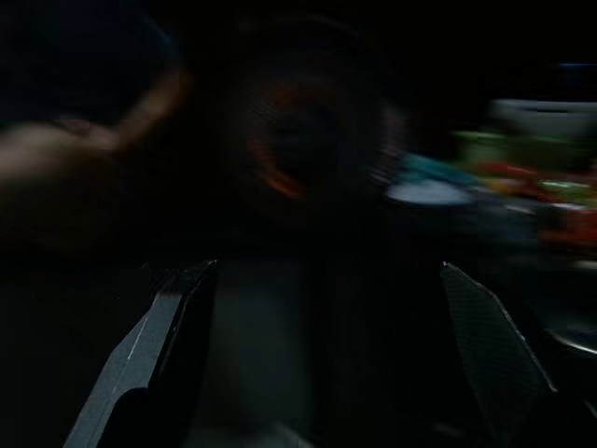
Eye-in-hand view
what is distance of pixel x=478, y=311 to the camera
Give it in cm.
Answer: roughly 9.2 cm
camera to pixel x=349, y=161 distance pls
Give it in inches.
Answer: roughly 20.8 in
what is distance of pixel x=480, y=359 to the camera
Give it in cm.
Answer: roughly 9.0 cm
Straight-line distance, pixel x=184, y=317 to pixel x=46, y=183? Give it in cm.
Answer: roughly 40.3 cm
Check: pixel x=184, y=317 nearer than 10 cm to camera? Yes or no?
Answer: yes
